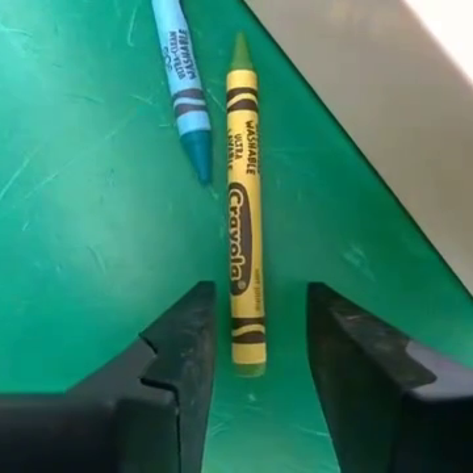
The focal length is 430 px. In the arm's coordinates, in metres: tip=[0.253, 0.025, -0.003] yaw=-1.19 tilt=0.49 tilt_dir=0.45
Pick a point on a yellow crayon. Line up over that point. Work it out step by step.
Yellow crayon: at (242, 209)
Where the gripper would land: (269, 304)
Gap right in the image ≈ -0.007 m
Gap up in the image ≈ 0.025 m
Image right, in the arm's axes = (cos(yaw), sin(yaw)) = (cos(-1.19), sin(-1.19)) = (0.372, -0.928)
Image up, in the arm's axes = (-sin(yaw), cos(yaw)) = (0.928, 0.372)
Move = gap right × image right + gap up × image up = -0.007 × (0.372, -0.928) + 0.025 × (0.928, 0.372) = (0.021, 0.016) m
Target = tip + move = (0.253, 0.025) + (0.021, 0.016) = (0.274, 0.041) m
Length of the move = √(0.021² + 0.016²) = 0.026 m
Lined up before moving (within 0.02 m)? 0.026 ≥ 0.02, so no
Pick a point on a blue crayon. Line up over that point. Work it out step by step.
Blue crayon: at (181, 80)
Where the gripper would land: (269, 304)
Gap right in the image ≈ -0.024 m
Gap up in the image ≈ 0.059 m
Image right, in the arm's axes = (cos(yaw), sin(yaw)) = (cos(-1.19), sin(-1.19)) = (0.372, -0.928)
Image up, in the arm's axes = (-sin(yaw), cos(yaw)) = (0.928, 0.372)
Move = gap right × image right + gap up × image up = -0.024 × (0.372, -0.928) + 0.059 × (0.928, 0.372) = (0.046, 0.044) m
Target = tip + move = (0.253, 0.025) + (0.046, 0.044) = (0.299, 0.069) m
Length of the move = √(0.046² + 0.044²) = 0.064 m
Lined up before moving (within 0.02 m)? 0.064 ≥ 0.02, so no
